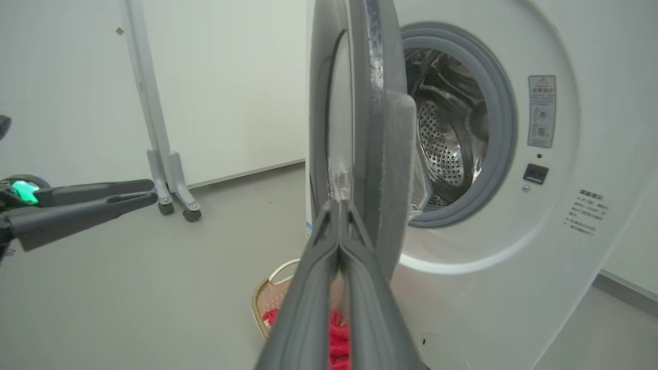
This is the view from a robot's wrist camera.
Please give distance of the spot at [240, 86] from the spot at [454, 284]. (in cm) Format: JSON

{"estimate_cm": 109.1}

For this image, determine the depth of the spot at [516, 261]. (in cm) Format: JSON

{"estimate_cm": 31.6}

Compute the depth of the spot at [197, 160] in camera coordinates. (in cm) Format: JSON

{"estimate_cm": 105.2}

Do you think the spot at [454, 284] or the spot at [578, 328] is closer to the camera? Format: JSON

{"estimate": "spot at [454, 284]"}

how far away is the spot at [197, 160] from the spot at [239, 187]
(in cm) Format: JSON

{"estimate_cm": 29.2}

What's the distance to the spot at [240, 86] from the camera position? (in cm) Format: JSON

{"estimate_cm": 107.5}

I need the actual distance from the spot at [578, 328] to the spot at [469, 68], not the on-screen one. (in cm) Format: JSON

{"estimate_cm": 71.4}

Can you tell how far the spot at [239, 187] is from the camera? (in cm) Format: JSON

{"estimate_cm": 131.3}

